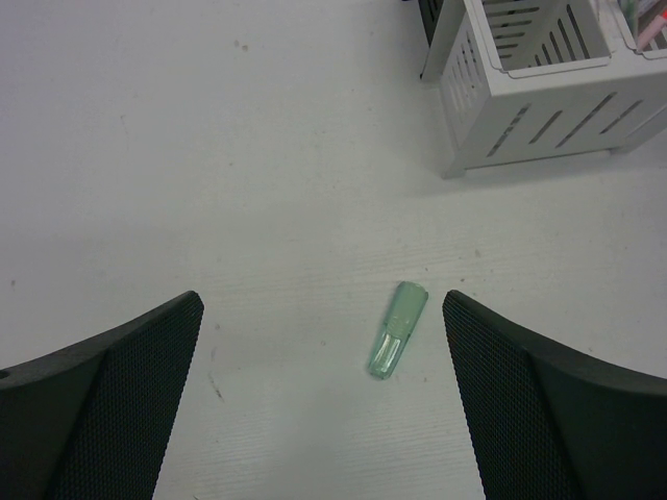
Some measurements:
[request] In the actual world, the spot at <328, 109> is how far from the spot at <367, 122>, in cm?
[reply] About 4.0 centimetres.
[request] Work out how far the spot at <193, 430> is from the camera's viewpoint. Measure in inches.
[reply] About 13.1 inches.
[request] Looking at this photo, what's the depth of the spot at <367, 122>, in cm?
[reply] About 39.9 centimetres.
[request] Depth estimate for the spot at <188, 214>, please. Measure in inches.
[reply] About 14.8 inches.
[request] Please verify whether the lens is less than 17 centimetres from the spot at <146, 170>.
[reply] No.
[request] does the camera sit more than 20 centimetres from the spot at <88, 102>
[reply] Yes.
